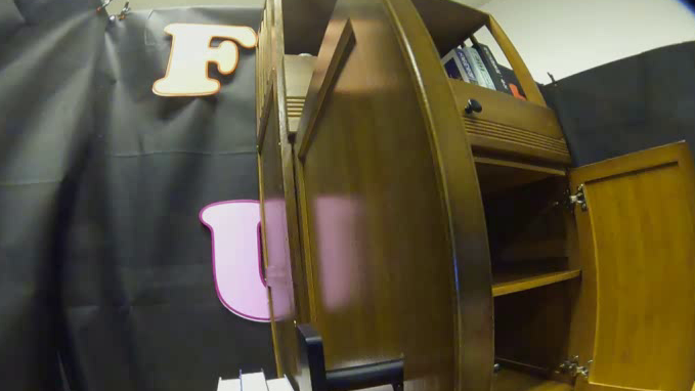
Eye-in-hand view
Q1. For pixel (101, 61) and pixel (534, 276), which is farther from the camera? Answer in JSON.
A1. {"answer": "pixel (101, 61)"}

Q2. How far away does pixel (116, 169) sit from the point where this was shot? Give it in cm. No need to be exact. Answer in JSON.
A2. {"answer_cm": 59}

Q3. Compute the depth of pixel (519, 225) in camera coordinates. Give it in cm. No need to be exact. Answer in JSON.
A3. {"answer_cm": 67}

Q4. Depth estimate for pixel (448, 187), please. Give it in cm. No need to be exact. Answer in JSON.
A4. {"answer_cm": 12}

